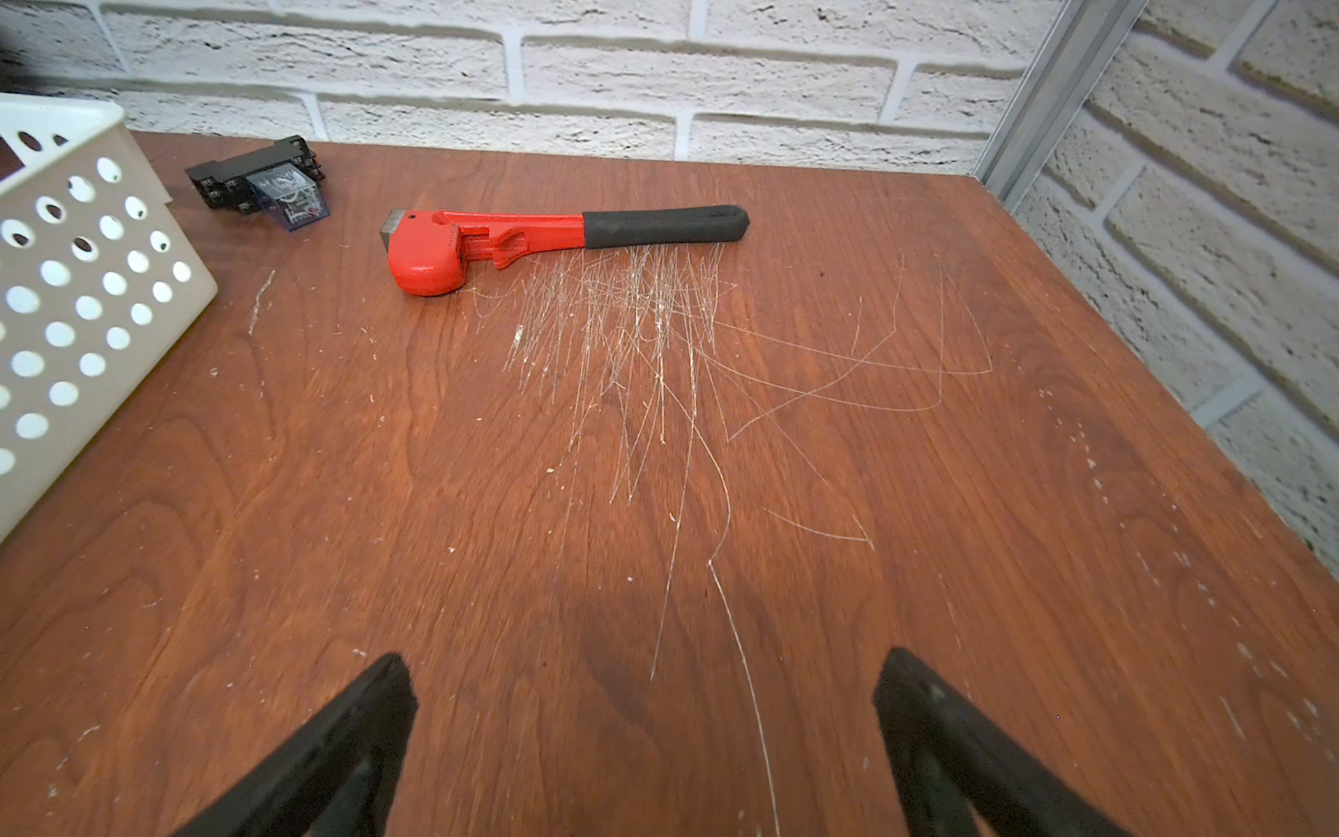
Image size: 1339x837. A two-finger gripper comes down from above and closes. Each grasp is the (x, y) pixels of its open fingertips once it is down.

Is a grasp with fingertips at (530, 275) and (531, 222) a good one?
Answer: Yes

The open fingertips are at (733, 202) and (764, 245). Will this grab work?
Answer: No

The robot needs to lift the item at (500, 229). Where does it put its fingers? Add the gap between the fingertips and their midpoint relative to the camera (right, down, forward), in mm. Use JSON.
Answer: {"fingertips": [[377, 252], [526, 264]], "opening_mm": 85, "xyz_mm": [-110, -80, 268]}

